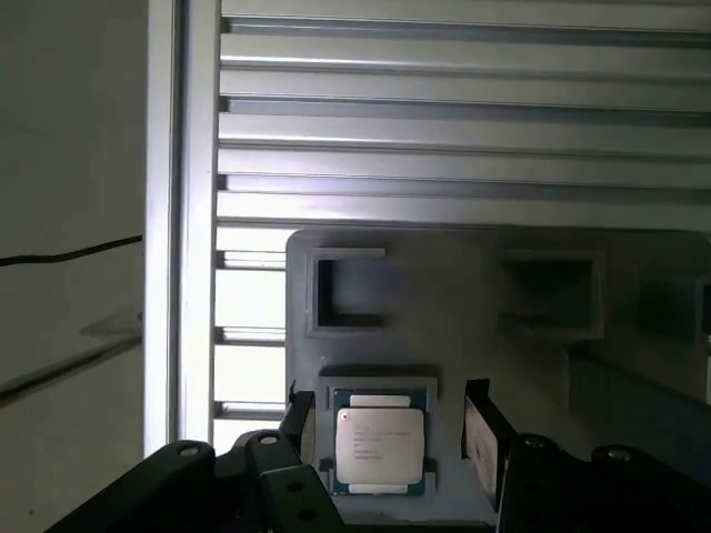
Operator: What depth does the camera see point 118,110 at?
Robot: The depth is 1016 millimetres.
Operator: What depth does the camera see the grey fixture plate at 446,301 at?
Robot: The depth is 221 millimetres.
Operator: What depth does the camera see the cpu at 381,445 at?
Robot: The depth is 209 millimetres.
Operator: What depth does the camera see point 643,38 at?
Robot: The depth is 221 millimetres.
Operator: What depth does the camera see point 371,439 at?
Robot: The depth is 208 millimetres.
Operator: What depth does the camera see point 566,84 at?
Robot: The depth is 222 millimetres.
